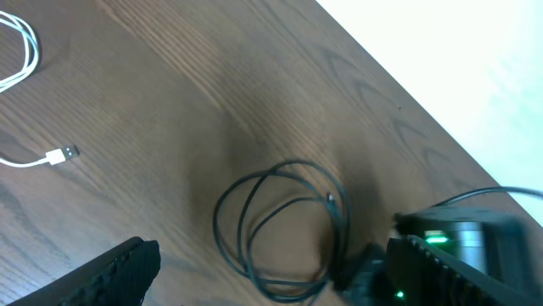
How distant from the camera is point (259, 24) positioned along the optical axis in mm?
485

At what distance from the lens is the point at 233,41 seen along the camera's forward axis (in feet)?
1.476

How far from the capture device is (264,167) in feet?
1.328

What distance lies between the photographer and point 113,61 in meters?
0.359

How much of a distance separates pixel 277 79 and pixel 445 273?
42.5 cm

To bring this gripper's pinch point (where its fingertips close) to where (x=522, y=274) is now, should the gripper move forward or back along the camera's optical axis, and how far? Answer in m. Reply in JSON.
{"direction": "forward", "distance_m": 0.082}

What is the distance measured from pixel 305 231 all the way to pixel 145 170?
23.4 centimetres

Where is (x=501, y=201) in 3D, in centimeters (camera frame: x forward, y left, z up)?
(63.4, -52.9, -10.9)

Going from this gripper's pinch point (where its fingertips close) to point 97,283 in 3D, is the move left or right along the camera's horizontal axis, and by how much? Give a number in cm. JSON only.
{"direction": "left", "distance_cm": 4.2}

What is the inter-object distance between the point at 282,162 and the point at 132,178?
20.4 cm

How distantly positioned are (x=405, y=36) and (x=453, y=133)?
0.843 feet

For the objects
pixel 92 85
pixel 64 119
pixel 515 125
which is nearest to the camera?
pixel 64 119

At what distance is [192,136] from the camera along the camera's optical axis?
374mm

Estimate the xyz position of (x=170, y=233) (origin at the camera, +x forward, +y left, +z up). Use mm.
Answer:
(327, 123, -94)

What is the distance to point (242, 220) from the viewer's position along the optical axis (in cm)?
36.8

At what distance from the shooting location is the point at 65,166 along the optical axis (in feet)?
0.995

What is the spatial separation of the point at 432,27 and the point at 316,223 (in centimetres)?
41.1

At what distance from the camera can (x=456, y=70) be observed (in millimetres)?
528

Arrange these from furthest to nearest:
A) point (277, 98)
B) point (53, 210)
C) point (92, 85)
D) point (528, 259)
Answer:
point (277, 98) > point (92, 85) > point (53, 210) > point (528, 259)

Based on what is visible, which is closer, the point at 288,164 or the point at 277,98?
the point at 288,164

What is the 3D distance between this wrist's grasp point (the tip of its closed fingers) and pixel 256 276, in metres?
0.288

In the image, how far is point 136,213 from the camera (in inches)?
12.54

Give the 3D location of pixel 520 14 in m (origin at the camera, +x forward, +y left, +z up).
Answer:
(0.425, -0.383, 0.216)

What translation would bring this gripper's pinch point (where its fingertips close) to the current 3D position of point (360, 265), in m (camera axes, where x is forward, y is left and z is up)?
(0.187, -0.090, -0.081)

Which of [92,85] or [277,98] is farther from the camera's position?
[277,98]

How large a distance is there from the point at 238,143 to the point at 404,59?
1.319ft
